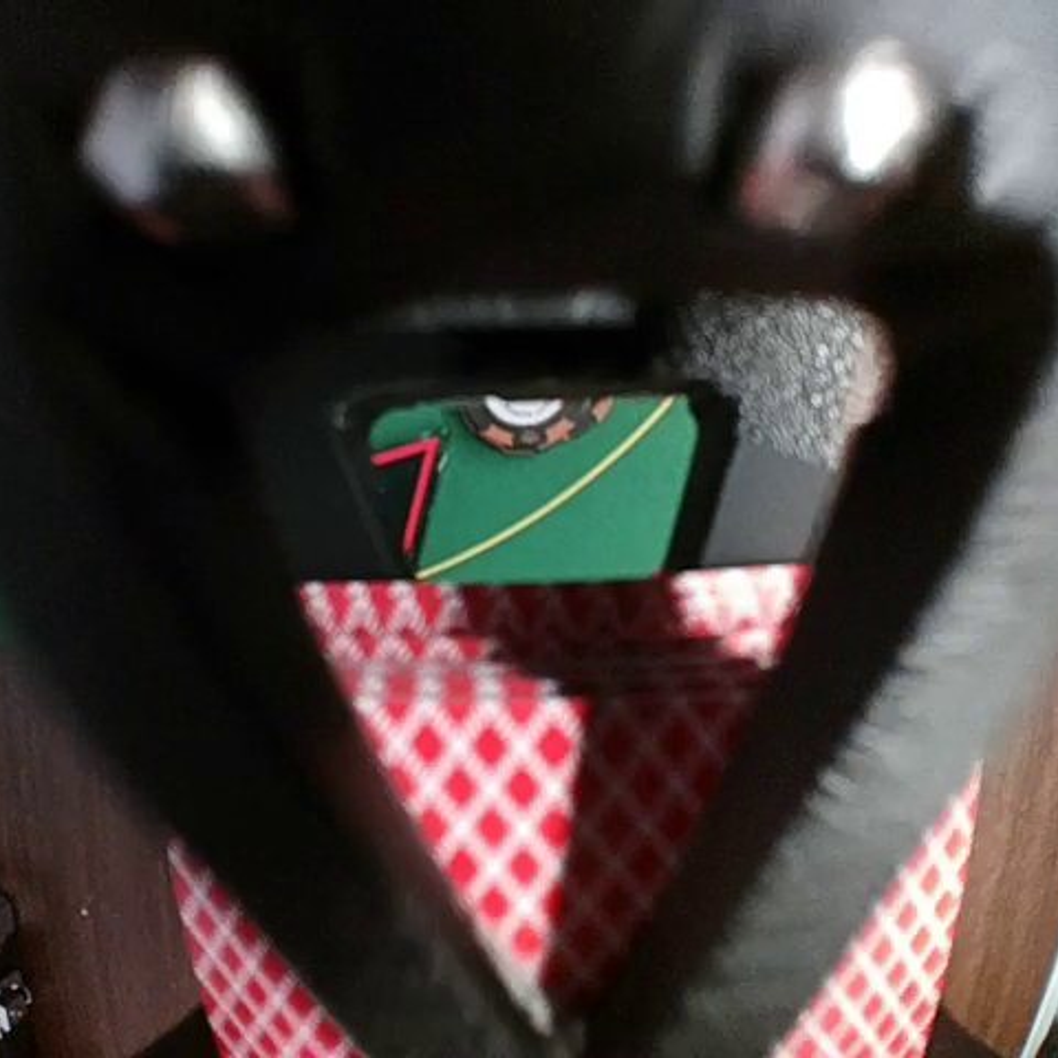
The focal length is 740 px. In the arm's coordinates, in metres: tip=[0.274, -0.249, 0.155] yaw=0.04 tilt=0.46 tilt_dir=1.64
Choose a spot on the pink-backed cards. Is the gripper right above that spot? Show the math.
Pink-backed cards: pixel (569, 761)
Where the gripper would land: (579, 727)
Offset right in the picture: about 0.000 m
Offset up in the picture: about 0.039 m, ignoring height (the point only appears below the landing spot because of the viewpoint)
Picture right, in the arm's axes = (cos(yaw), sin(yaw)) = (cos(0.04), sin(0.04)) = (0.999, 0.040)
Picture up, in the arm's axes = (-sin(yaw), cos(yaw)) = (-0.040, 0.999)
Move = offset right * picture right + offset up * picture up = 0.000 * (0.999, 0.040) + 0.039 * (-0.040, 0.999) = (-0.002, 0.039) m
Target = tip + move = (0.274, -0.249) + (-0.002, 0.039) = (0.272, -0.210) m
Length of the move = sqrt((-0.002)^2 + 0.039^2) = 0.039 m
Lined up (within 0.02 m)? 0.039 >= 0.02, so no
